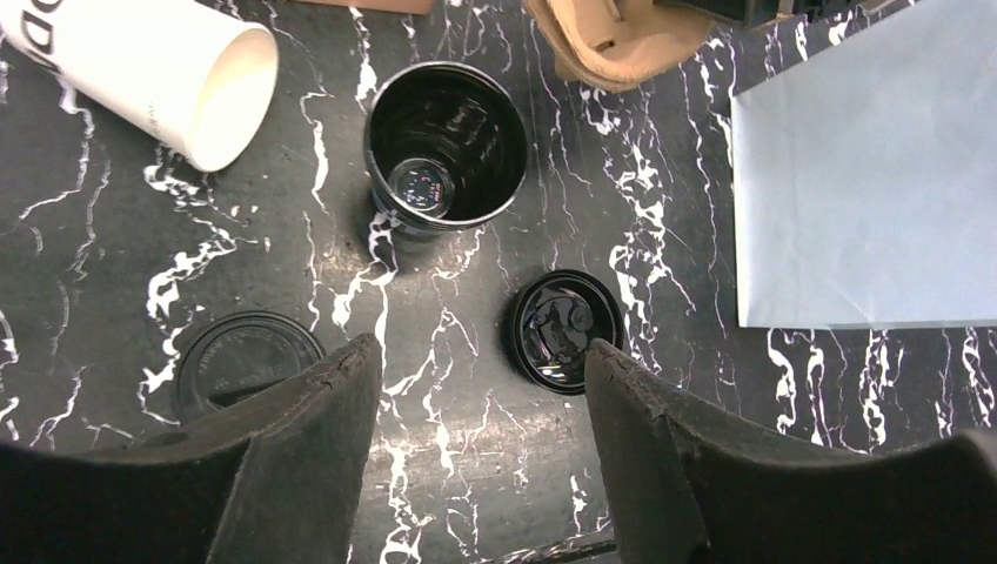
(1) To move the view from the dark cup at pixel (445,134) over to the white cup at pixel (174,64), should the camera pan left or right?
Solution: Left
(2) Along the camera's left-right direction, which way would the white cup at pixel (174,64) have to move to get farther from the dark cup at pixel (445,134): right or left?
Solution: Left
